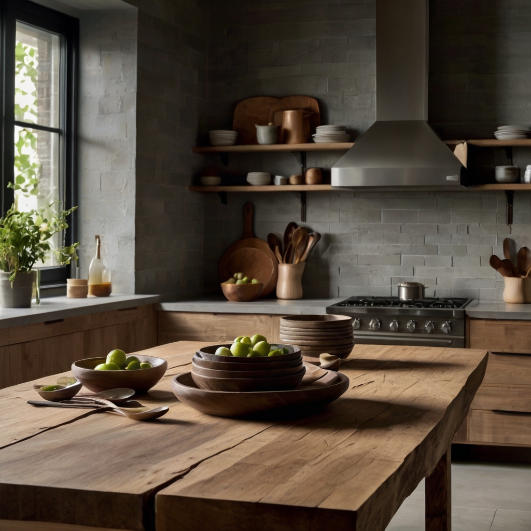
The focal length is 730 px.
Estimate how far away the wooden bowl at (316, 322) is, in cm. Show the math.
Endpoints: (280, 322), (353, 321)
Physical size ≈ 23.7 cm
Apparent size = √((353 - 280)² + (322 - 321)²) = 73 px
Distance = focal length · physical size / apparent size = 730 · 23.7 / 73 = 237.0 cm
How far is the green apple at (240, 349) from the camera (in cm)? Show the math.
Endpoints: (229, 349), (248, 349)
Physical size ≈ 4.5 cm
Apparent size = 248 - 229 = 19 px
Distance = focal length · physical size / apparent size = 730 · 4.5 / 19 = 172.9 cm
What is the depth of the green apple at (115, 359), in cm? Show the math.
Endpoints: (107, 354), (125, 360)
Physical size ≈ 5.1 cm
Apparent size = √((125 - 107)² + (360 - 354)²) = 19 px
Distance = focal length · physical size / apparent size = 730 · 5.1 / 19 = 195.9 cm
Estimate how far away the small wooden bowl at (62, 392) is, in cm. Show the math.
Endpoints: (39, 394), (82, 385)
Physical size ≈ 11.1 cm
Apparent size = √((82 - 39)² + (394 - 385)²) = 44 px
Distance = focal length · physical size / apparent size = 730 · 11.1 / 44 = 184.2 cm
